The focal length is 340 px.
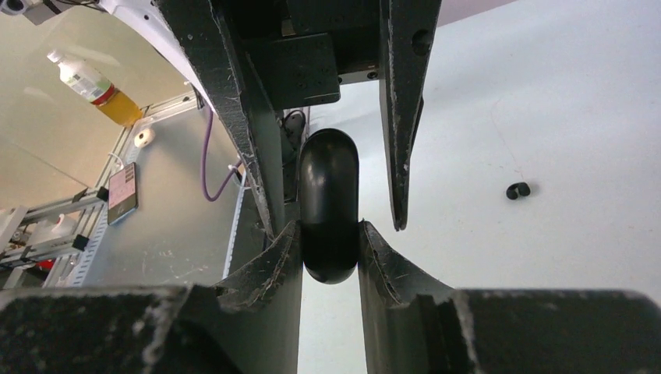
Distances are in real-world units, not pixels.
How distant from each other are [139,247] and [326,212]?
24.85 inches

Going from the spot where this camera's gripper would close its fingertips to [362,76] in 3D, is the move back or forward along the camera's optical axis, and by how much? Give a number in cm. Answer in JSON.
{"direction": "forward", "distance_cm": 3.4}

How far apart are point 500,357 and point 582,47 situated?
2.083 feet

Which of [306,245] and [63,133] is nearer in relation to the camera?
[306,245]

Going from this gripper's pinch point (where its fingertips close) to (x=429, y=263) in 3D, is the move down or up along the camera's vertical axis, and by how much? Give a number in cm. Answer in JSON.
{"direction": "down", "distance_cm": 7.6}

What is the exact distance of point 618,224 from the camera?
1.172ft

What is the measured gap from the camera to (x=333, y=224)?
0.129 metres

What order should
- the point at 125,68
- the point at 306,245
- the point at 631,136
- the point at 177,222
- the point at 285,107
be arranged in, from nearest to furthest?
the point at 306,245, the point at 285,107, the point at 631,136, the point at 177,222, the point at 125,68

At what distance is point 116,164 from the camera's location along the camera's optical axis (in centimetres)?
83.3

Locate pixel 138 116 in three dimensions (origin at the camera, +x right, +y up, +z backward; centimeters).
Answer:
(-54.9, 20.2, -93.6)

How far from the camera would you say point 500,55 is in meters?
0.553

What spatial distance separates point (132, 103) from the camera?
927mm

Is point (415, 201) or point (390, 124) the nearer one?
point (390, 124)

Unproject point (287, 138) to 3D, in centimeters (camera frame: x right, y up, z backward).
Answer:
(-8.2, 9.0, -60.1)

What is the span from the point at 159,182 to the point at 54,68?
24.22 inches

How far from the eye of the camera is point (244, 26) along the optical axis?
149 mm

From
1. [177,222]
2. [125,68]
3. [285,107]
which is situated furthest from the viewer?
[125,68]

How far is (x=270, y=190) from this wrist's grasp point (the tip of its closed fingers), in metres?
0.032

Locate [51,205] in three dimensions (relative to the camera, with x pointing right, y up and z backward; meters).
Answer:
(-0.686, -0.041, -0.805)

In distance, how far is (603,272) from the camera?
340mm

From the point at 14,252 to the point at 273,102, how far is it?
907mm

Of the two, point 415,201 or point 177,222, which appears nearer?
point 415,201

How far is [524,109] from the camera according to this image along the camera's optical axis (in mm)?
480

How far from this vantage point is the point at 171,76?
97.0cm

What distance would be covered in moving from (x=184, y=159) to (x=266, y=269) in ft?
2.374

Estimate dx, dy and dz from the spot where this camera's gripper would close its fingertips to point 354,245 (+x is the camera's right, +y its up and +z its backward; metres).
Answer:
(0.009, -0.006, 0.014)

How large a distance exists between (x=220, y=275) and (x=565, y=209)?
1.564ft
